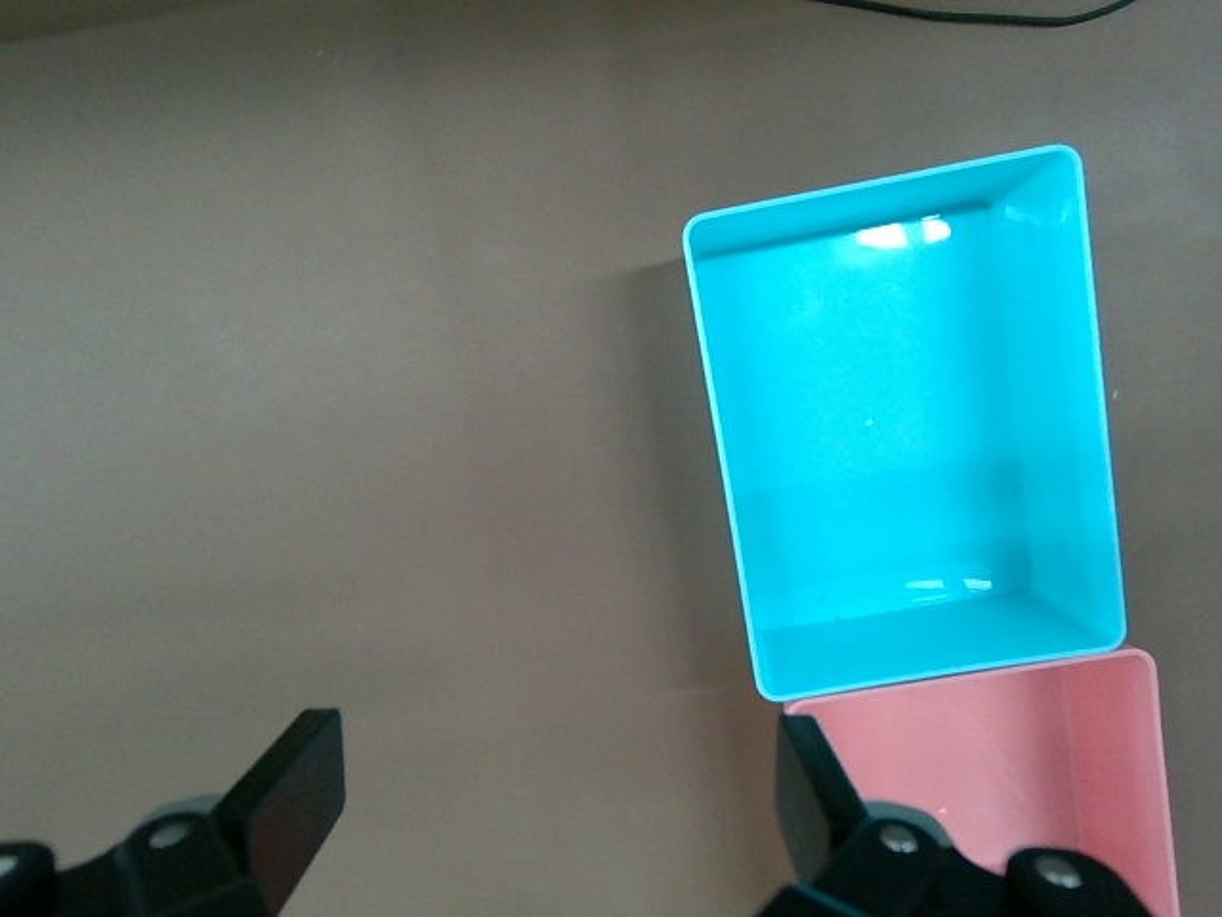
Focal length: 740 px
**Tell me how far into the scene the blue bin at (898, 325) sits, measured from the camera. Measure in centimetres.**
54.7 cm

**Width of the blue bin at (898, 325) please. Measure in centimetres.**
25.2 cm

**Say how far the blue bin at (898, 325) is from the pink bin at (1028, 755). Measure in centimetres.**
35.7 cm

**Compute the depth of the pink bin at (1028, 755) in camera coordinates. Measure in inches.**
22.9 in

